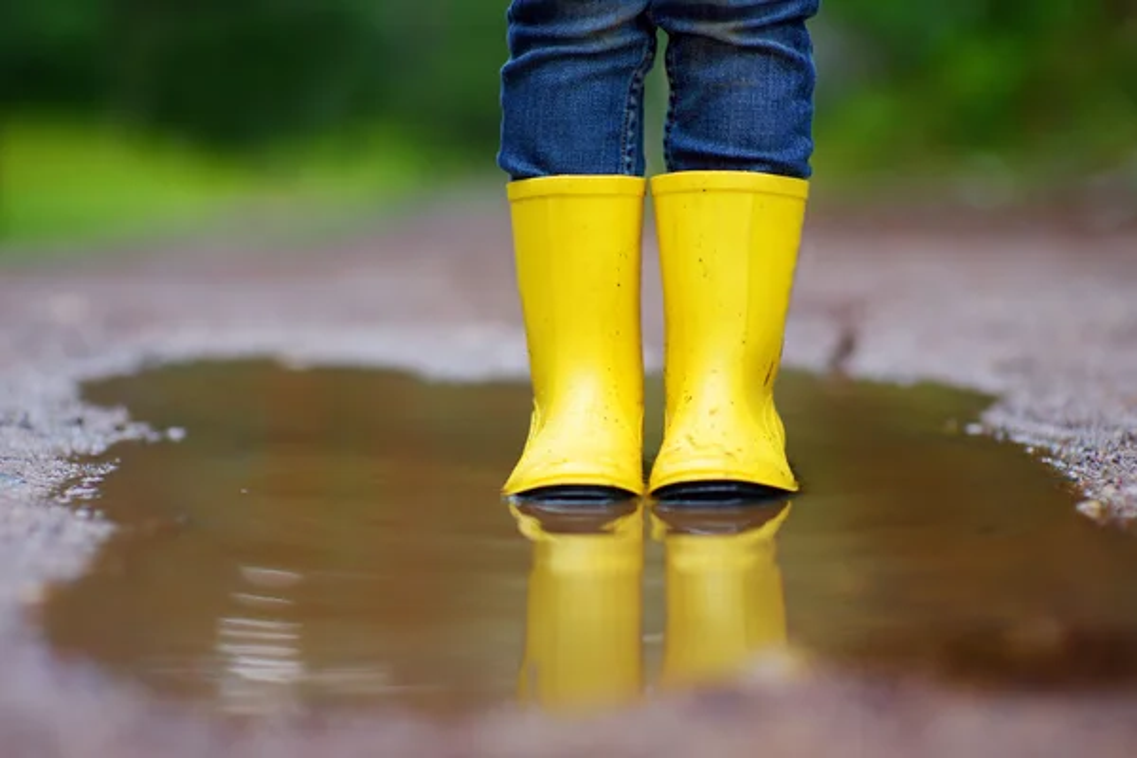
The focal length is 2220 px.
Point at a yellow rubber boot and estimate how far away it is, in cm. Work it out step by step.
Location: (726, 323)
Edge pixels: (715, 482), (730, 171)
Size in the image = √((730 − 715)² + (482 − 171)²) = 311 px
Real size ≈ 19.5 cm
Distance = focal length × real size ÷ size in the image = 2220 × 19.5 ÷ 311 = 139.2 cm
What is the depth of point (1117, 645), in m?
1.090
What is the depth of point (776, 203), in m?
1.396
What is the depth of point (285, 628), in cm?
112.6
